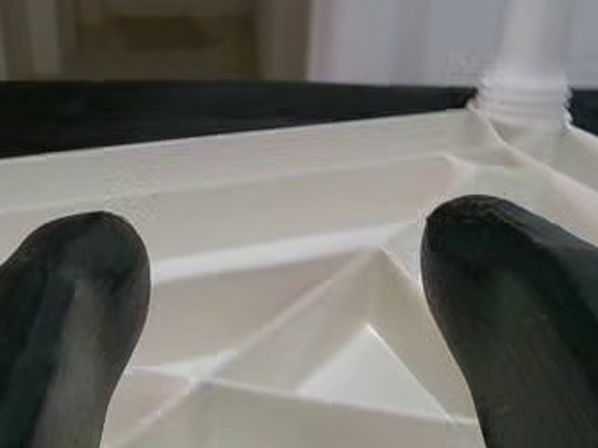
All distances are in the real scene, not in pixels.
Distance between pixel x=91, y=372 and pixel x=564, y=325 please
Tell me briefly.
Around 47 mm, point to point.
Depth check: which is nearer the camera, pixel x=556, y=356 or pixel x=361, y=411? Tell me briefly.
Closer: pixel x=556, y=356
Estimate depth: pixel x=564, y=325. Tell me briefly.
Its depth is about 72 mm.
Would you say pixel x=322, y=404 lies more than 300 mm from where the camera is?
Nope
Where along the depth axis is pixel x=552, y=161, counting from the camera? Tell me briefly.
351 mm, roughly.
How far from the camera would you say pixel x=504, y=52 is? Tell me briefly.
I'd say 345 mm.
